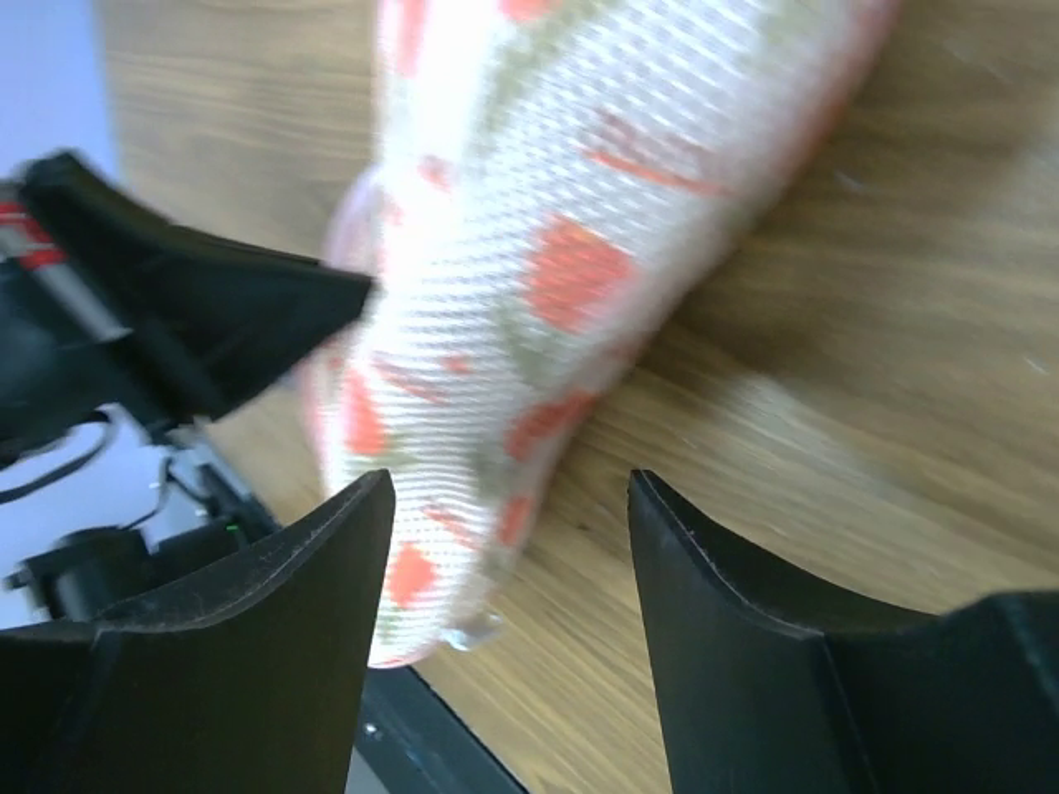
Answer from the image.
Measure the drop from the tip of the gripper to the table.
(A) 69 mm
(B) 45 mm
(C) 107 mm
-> A
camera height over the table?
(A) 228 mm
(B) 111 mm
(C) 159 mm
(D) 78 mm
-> C
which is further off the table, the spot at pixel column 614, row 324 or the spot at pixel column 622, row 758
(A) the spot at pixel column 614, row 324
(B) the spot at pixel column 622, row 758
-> A
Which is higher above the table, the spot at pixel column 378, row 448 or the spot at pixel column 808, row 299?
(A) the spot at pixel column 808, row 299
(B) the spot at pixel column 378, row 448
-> B
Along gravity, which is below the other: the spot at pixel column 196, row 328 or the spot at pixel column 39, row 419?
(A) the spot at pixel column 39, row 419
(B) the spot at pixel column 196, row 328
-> B
